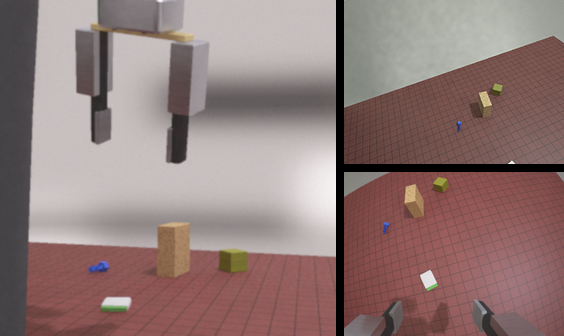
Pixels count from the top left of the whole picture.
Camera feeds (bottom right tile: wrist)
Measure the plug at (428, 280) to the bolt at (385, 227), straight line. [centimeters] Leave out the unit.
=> 22.3
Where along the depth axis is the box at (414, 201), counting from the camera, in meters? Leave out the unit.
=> 0.351
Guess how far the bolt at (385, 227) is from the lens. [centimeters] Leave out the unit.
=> 42.0
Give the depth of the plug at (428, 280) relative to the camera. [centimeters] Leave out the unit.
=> 36.0
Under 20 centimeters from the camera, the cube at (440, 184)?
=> no
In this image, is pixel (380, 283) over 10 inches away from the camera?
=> yes
